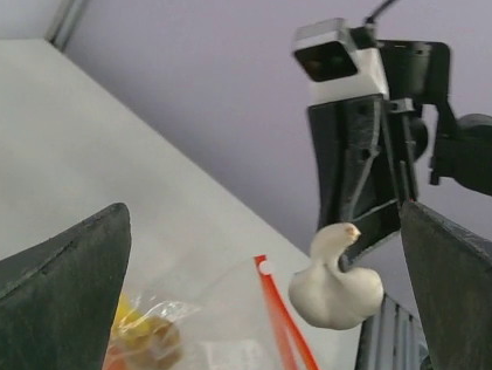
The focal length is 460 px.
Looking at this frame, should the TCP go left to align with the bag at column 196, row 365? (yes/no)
Yes.
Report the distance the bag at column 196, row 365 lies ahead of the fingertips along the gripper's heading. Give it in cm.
3.1 cm.
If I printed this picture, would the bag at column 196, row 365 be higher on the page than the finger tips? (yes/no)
No.
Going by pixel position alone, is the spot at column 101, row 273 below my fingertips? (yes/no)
Yes.
